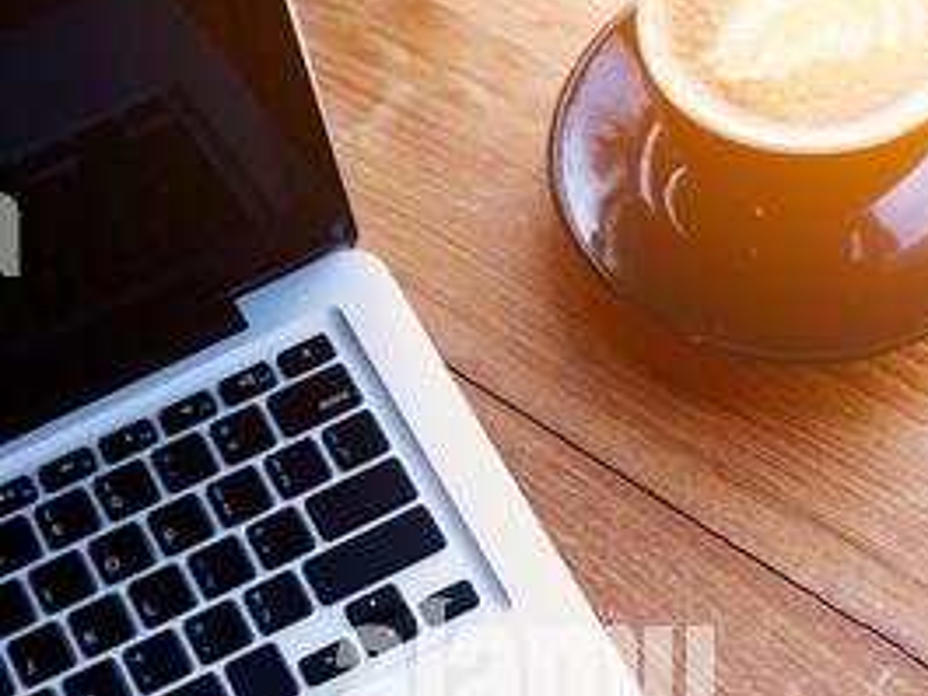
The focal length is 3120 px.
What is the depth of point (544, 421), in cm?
96.8
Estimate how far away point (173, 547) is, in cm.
92.3
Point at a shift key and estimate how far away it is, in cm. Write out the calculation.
Pixel: (376, 557)
Endpoints: (313, 585), (435, 526)
Span in the image = sqrt((435 - 313)^2 + (585 - 526)^2) = 136 px
Actual span ≈ 4.0 cm
Depth = focal length * actual span / span in the image = 3120 * 4.0 / 136 = 91.8 cm
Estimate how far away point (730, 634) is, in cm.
93.8
